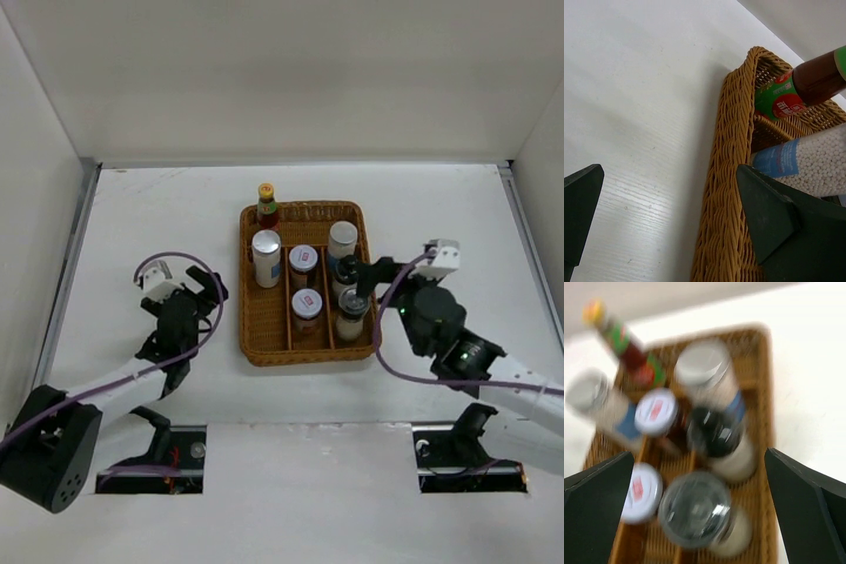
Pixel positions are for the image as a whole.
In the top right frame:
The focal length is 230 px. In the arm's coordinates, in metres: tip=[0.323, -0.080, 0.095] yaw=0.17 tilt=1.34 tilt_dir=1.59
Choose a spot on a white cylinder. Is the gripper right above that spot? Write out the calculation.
White cylinder: at (827, 158)
Where the gripper would land: (623, 192)
Gap right in the image ≈ 0.126 m
Gap up in the image ≈ 0.018 m
Image right, in the arm's axes = (cos(yaw), sin(yaw)) = (cos(0.17), sin(0.17)) = (0.986, 0.169)
Image up, in the arm's axes = (-sin(yaw), cos(yaw)) = (-0.169, 0.986)
Move = gap right × image right + gap up × image up = 0.126 × (0.986, 0.169) + 0.018 × (-0.169, 0.986) = (0.121, 0.039) m
Target = tip + move = (0.323, -0.080) + (0.121, 0.039) = (0.444, -0.041) m
Length of the move = √(0.121² + 0.039²) = 0.127 m
Lined up (within 0.02 m)? 0.127 ≥ 0.02, so no
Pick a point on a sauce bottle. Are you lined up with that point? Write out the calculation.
Sauce bottle: at (821, 76)
Where the gripper would land: (623, 192)
Gap right in the image ≈ 0.162 m
Gap up in the image ≈ 0.117 m
Image right, in the arm's axes = (cos(yaw), sin(yaw)) = (cos(0.17), sin(0.17)) = (0.986, 0.169)
Image up, in the arm's axes = (-sin(yaw), cos(yaw)) = (-0.169, 0.986)
Move = gap right × image right + gap up × image up = 0.162 × (0.986, 0.169) + 0.117 × (-0.169, 0.986) = (0.140, 0.143) m
Target = tip + move = (0.323, -0.080) + (0.140, 0.143) = (0.463, 0.063) m
Length of the move = √(0.140² + 0.143²) = 0.200 m
Lined up (within 0.02 m)? 0.200 ≥ 0.02, so no
